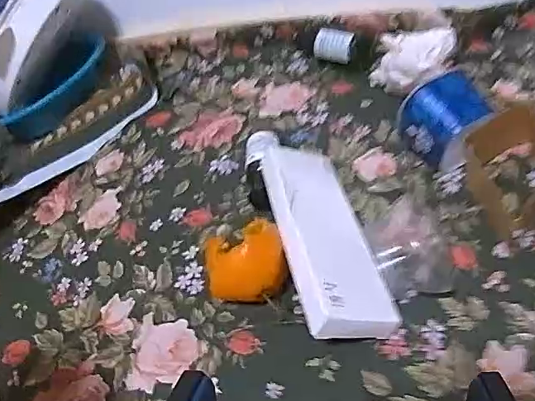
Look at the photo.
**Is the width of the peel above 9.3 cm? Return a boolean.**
False

